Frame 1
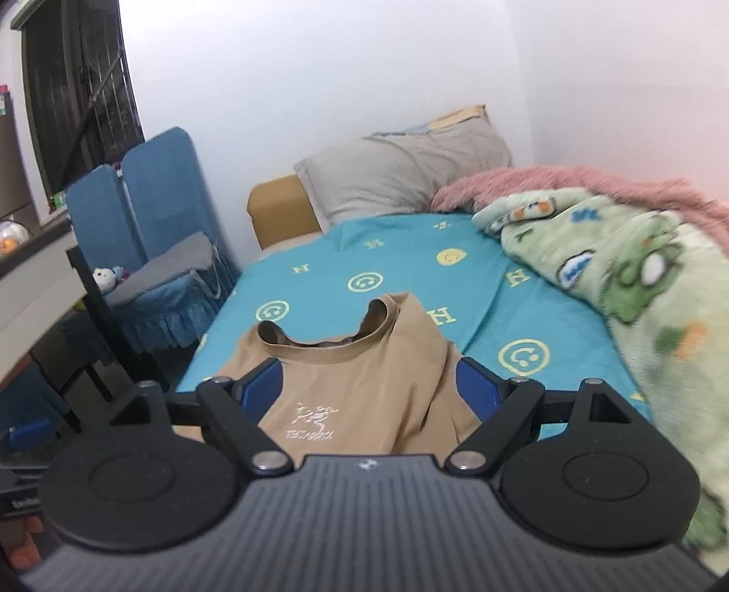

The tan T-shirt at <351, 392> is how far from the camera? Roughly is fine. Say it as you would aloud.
Thirty-nine centimetres
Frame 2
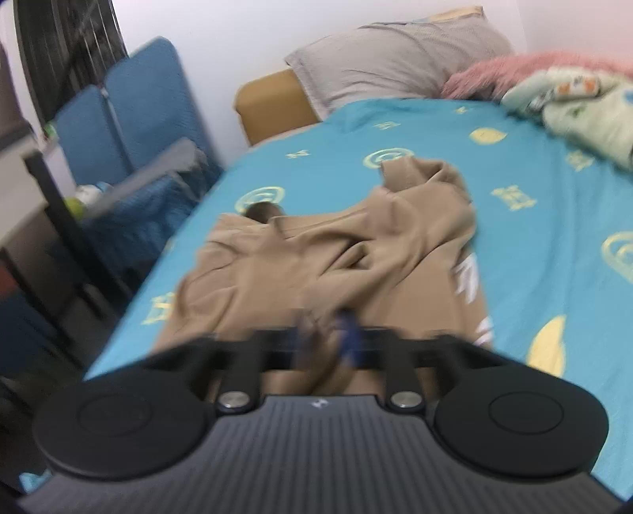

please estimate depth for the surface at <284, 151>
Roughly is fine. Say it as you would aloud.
Sixty-two centimetres
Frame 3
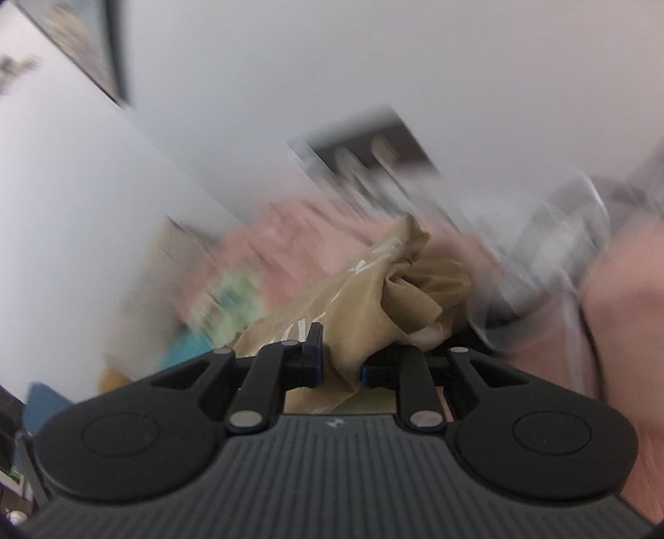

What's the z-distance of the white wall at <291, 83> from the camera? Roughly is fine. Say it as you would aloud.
Thirty-six centimetres
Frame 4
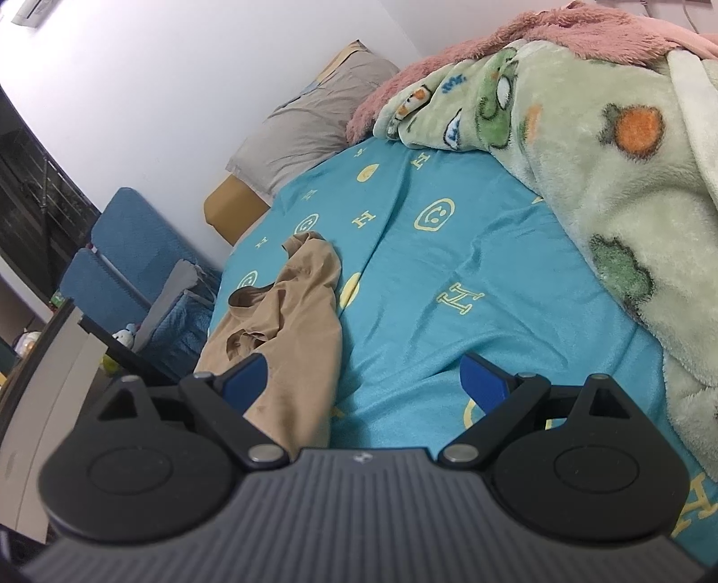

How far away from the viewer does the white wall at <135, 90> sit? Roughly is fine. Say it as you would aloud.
Ninety-six centimetres
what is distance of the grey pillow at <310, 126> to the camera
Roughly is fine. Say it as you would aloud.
One hundred two centimetres
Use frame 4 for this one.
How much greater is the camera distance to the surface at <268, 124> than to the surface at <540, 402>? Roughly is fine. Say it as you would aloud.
Ninety-eight centimetres
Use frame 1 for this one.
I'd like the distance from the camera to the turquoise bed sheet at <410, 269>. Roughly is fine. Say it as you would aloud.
Seventy-one centimetres
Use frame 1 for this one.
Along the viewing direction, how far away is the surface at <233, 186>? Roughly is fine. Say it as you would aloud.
One hundred twenty centimetres
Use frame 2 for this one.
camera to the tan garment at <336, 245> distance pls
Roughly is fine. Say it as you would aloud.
Twenty centimetres
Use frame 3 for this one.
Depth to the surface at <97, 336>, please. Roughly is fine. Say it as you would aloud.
One hundred six centimetres
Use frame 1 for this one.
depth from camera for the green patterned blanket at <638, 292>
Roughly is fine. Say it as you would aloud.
Thirty-five centimetres
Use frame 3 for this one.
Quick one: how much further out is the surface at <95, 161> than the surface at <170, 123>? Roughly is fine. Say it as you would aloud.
Twenty-three centimetres
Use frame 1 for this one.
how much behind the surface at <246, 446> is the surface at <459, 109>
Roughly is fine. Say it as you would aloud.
One hundred three centimetres
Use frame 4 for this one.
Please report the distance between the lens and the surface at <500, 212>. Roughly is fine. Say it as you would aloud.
Forty-one centimetres
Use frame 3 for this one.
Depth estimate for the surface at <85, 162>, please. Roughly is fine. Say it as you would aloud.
Ninety-six centimetres
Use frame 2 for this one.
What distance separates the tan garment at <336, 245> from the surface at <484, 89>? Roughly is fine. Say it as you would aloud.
Sixty-four centimetres
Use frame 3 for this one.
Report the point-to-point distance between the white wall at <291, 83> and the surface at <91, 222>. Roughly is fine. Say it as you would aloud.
One hundred twenty-one centimetres
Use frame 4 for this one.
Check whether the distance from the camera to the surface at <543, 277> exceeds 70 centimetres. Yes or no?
No
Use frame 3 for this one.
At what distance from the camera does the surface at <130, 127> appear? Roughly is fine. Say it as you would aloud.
One hundred six centimetres
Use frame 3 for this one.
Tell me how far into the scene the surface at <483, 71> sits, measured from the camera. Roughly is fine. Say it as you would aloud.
Twenty centimetres
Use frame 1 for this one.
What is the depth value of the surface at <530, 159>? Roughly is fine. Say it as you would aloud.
One hundred seventeen centimetres
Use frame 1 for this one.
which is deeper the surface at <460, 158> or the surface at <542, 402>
The surface at <460, 158>
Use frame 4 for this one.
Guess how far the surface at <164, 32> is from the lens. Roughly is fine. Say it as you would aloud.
Eighty-seven centimetres
